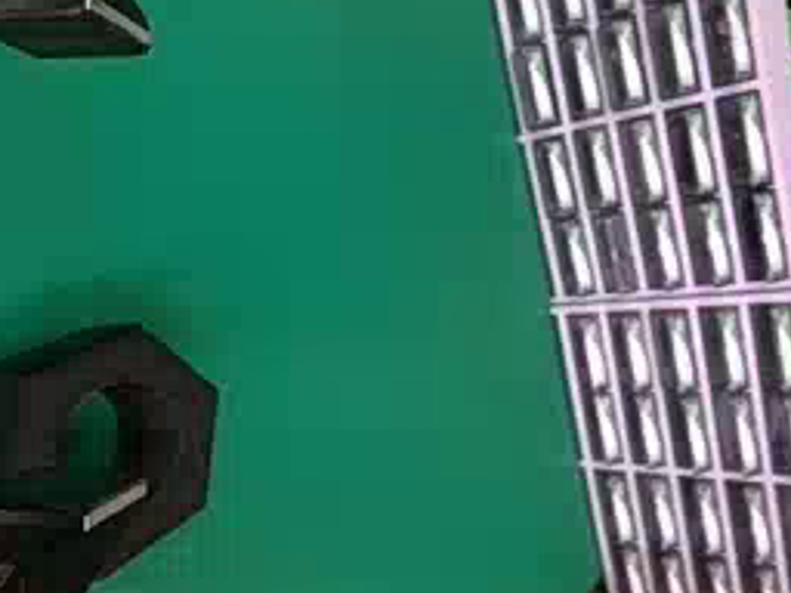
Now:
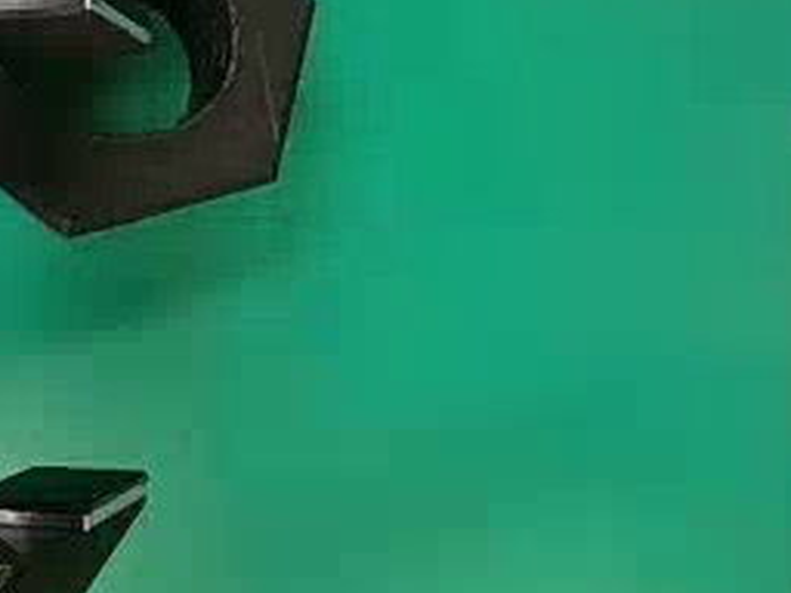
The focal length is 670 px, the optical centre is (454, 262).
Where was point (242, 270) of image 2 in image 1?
[158, 546]
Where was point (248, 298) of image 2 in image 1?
[163, 564]
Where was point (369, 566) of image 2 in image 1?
out of view
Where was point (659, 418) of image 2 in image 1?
[430, 558]
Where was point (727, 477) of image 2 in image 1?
[478, 584]
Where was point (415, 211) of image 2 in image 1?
[263, 470]
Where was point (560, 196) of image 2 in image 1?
[352, 428]
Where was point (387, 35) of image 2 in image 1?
[237, 359]
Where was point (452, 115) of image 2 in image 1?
[280, 398]
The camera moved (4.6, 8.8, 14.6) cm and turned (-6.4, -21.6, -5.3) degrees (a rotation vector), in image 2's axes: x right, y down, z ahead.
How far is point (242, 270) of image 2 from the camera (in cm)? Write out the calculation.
In image 1: (158, 546)
Lens distortion: small
Without the rotation = (158, 546) rotated by (6.4, 21.6, 5.3) degrees = (415, 426)
Disparity in x = 415 − 242 = 173 px
Pixels from centre = 415 − 454 = -39 px
Depth = (focal length × move right − pixels from centre × move ahead) / disparity = (670 × 4.6 − (-39) × 14.6) / 173 = (3082 − (-569.4)) / 173 = 3651.4 / 173 = 21.1 cm
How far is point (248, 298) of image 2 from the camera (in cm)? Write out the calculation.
In image 1: (163, 564)
Lens distortion: small
Without the rotation = (163, 564) rotated by (6.4, 21.6, 5.3) degrees = (418, 442)
Disparity in x = 418 − 248 = 170 px
Pixels from centre = 418 − 454 = -36 px
Depth = (focal length × move right − pixels from centre × move ahead) / disparity = (670 × 4.6 − (-36) × 14.6) / 170 = (3082 − (-525.6)) / 170 = 3607.6 / 170 = 21.2 cm
